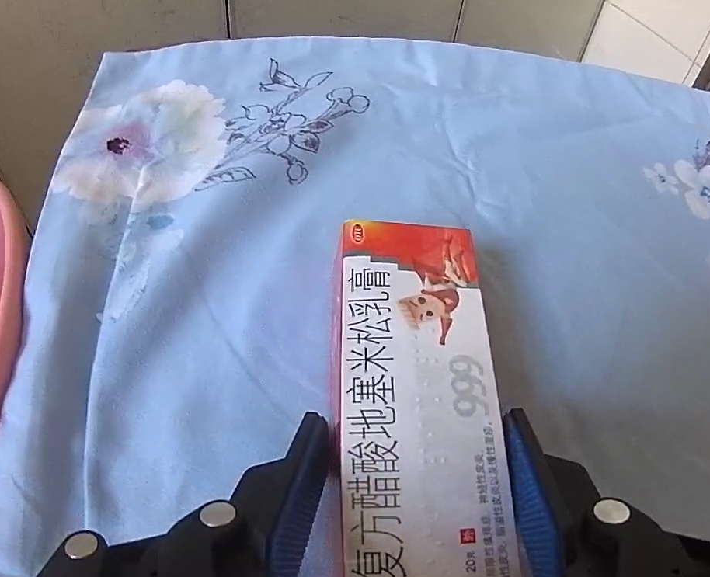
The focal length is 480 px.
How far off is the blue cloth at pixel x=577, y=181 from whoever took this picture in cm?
20.0 centimetres

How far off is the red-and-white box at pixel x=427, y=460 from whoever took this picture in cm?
10.6 centimetres

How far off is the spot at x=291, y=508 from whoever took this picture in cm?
8.7 centimetres

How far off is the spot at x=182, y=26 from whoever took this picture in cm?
55.7 centimetres

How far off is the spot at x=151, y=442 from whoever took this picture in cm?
12.6 centimetres

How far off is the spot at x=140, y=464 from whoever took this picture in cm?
12.2 centimetres

